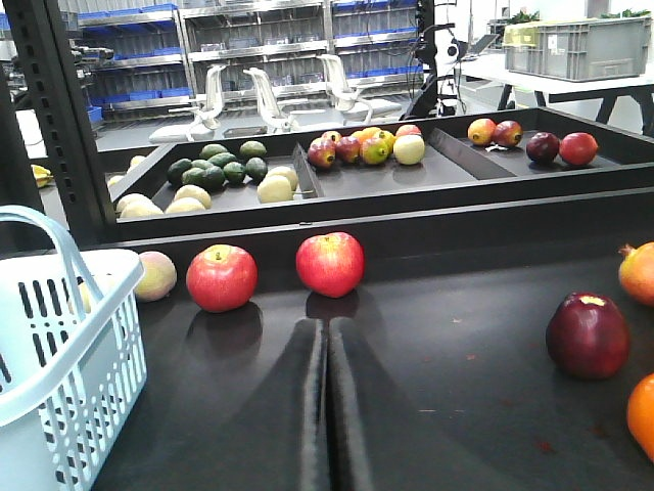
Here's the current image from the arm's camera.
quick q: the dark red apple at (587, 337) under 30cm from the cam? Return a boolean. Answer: false
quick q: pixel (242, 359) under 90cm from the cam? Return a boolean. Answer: true
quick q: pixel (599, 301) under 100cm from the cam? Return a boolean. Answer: true
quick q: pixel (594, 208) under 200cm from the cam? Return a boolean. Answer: true
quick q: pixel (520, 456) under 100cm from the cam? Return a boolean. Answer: true
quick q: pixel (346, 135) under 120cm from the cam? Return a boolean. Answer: false
